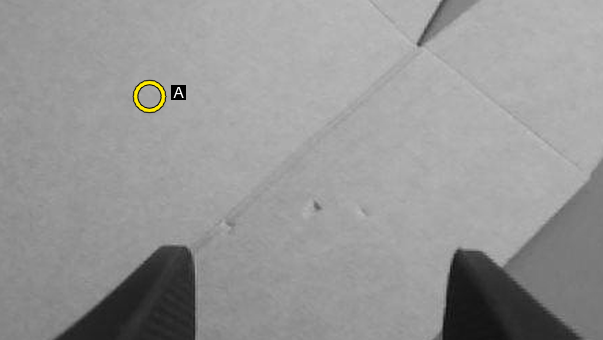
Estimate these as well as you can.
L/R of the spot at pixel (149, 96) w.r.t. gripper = left
